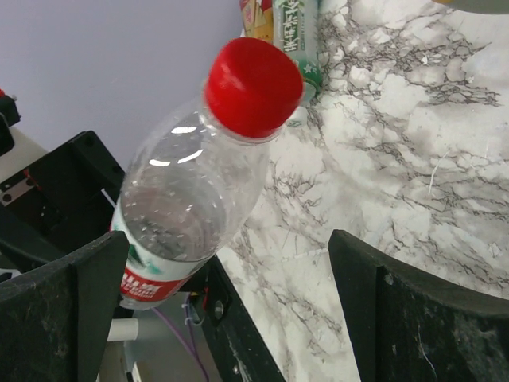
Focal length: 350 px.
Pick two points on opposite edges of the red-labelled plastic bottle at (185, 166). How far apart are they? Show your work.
Actual span ≈ 5.6 cm
Endpoints: (148, 138), (248, 213)
Span in pixels = √((248 − 148)² + (213 − 138)²) = 125 px
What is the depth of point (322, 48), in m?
0.48
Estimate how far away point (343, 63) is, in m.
0.44
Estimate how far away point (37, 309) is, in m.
0.08
